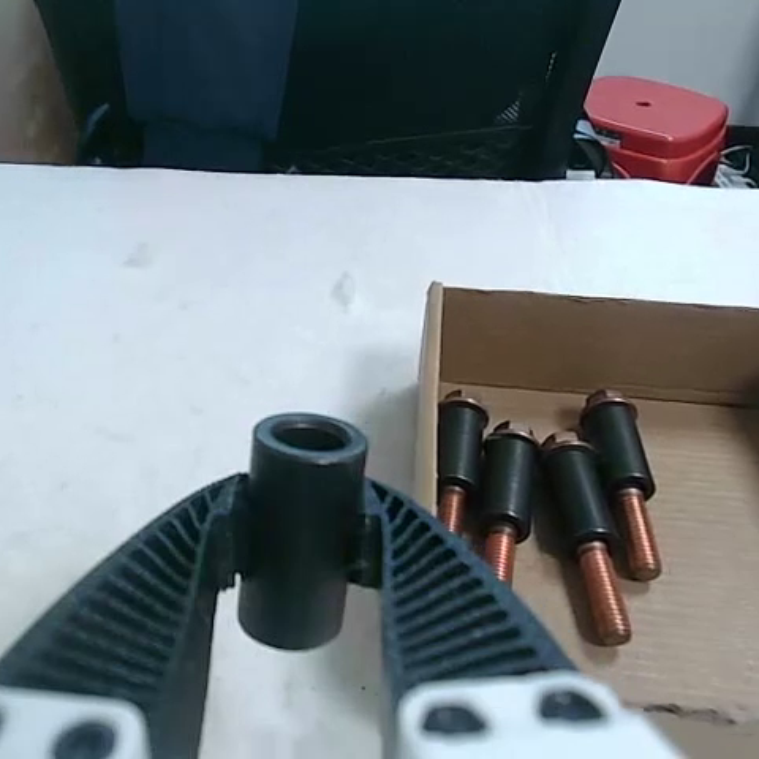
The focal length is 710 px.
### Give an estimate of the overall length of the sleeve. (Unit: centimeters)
4.3cm

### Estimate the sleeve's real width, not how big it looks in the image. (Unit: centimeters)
2.1cm

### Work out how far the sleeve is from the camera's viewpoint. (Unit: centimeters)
12.3cm

